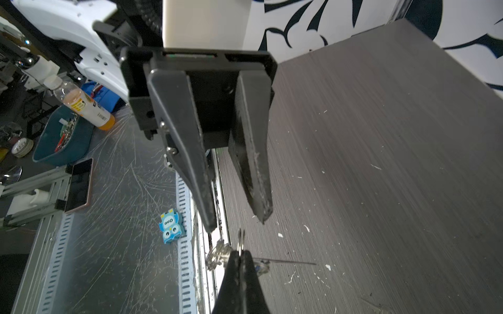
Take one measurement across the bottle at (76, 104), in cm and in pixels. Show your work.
Real size ≈ 6.3 cm
Edges: (72, 110), (85, 94)
Size in the image = √((85 - 72)² + (110 - 94)²) = 21 px
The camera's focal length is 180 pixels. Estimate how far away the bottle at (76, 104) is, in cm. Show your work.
Depth = focal length · real size / size in the image = 180 · 6.3 / 21 = 54.0 cm
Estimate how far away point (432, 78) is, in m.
0.48
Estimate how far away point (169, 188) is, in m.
0.50
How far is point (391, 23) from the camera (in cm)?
59.9
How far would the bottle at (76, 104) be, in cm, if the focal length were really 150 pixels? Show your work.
Depth = focal length · real size / size in the image = 150 · 6.3 / 21 = 45.0 cm
